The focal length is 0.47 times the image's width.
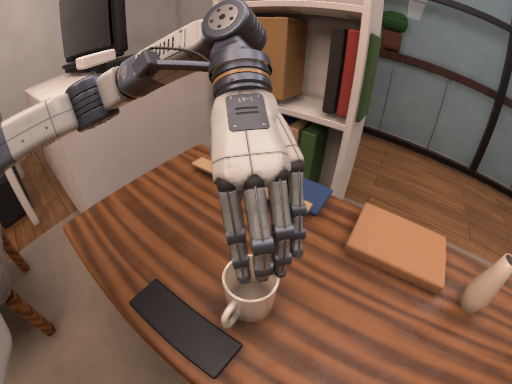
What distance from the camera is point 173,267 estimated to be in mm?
471

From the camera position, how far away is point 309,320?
388mm

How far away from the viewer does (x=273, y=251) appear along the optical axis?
0.594ft

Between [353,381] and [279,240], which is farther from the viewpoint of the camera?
[353,381]

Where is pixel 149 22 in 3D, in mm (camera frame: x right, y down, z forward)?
(-1442, -2295, 2481)

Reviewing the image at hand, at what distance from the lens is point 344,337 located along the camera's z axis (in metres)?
0.356

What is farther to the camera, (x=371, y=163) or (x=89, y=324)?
(x=371, y=163)

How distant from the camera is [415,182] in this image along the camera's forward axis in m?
1.533

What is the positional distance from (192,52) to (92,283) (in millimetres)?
1038

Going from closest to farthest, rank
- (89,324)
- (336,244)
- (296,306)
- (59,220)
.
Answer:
(296,306) < (336,244) < (89,324) < (59,220)

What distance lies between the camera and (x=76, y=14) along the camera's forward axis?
36.01 inches

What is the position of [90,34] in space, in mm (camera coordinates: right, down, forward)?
(-919, -875, 913)

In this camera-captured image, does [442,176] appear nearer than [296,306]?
No

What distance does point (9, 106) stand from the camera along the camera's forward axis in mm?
1469

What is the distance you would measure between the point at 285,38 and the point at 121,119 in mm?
696

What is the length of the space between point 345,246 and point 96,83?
56.6 centimetres

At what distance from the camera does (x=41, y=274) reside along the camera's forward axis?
31.57 inches

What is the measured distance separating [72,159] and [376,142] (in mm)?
2265

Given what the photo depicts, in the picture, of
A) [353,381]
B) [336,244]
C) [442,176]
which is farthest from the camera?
[442,176]

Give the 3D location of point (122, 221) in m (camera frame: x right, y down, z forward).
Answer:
(-0.352, 0.078, 0.567)

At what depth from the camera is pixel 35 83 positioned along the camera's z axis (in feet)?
5.388

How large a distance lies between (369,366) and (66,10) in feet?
7.561

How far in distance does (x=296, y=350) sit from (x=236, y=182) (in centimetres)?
33.0
